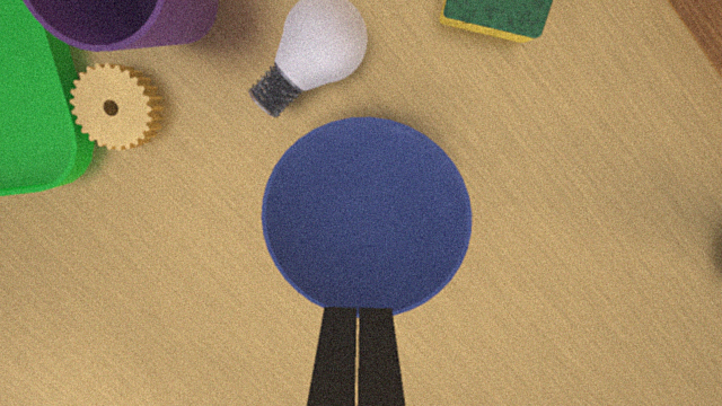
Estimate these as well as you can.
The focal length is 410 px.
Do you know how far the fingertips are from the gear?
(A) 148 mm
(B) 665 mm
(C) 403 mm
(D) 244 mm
(D) 244 mm

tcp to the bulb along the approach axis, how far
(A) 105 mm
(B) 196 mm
(A) 105 mm

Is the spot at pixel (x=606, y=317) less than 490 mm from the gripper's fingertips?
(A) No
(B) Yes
(B) Yes

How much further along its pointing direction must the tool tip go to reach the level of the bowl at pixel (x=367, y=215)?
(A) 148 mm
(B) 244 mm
(A) 148 mm

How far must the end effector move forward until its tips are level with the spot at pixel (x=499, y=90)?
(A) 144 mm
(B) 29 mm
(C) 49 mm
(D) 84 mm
(A) 144 mm

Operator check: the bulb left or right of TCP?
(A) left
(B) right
(A) left

